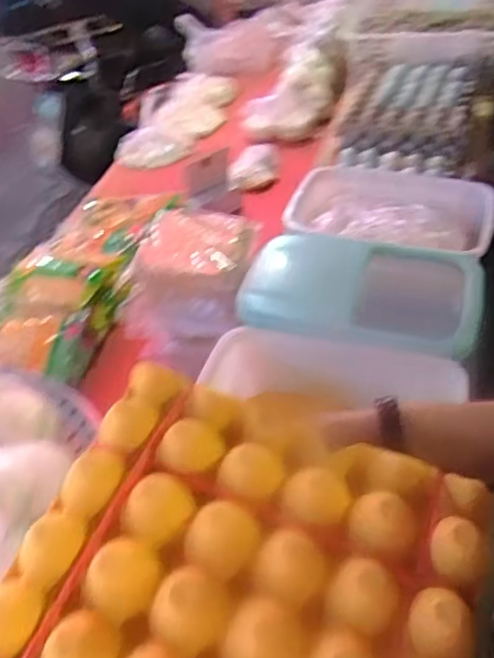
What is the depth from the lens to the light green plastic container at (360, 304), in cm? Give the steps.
Opposite edges: (246, 273), (483, 312)
Real size parallel to the image plane ~ 35.7 cm
Size in the image = sqrt((483 - 246)**2 + (312 - 273)**2) = 240 px
Focal length ~ 590 px
Depth = focal length * real size / size in the image = 590 * 35.7 / 240 = 87.8 cm
